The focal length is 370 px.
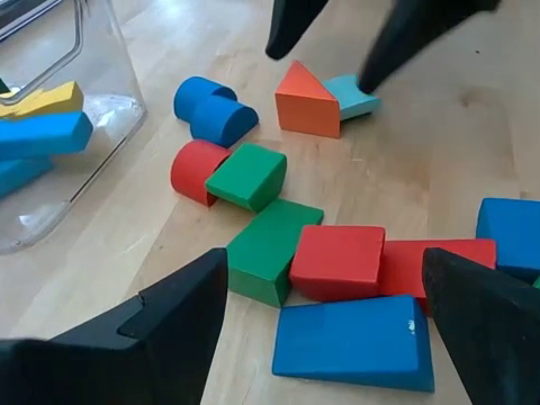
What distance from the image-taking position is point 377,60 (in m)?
0.180

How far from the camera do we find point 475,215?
0.605 feet

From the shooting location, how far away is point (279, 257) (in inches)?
6.34

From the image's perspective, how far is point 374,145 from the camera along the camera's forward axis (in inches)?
8.99

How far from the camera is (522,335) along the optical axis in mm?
63

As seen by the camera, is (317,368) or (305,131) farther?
(305,131)

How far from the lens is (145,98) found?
300 mm

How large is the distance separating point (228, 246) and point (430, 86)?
0.196 metres

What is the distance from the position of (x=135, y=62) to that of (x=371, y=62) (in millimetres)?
243

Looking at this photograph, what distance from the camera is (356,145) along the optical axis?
0.231m

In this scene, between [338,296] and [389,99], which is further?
[389,99]

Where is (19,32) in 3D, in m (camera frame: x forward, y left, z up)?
(0.419, 0.278, 0.190)

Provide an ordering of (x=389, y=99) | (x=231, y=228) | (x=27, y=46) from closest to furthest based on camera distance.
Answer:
(x=231, y=228) → (x=389, y=99) → (x=27, y=46)

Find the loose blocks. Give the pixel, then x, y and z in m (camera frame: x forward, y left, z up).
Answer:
[318,253], at (0.157, -0.021, -0.022)

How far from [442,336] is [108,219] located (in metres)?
0.189

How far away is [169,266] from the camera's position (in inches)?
7.49

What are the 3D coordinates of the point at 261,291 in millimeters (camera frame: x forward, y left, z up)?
(161, 4, -40)

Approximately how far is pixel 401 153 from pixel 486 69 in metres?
0.118
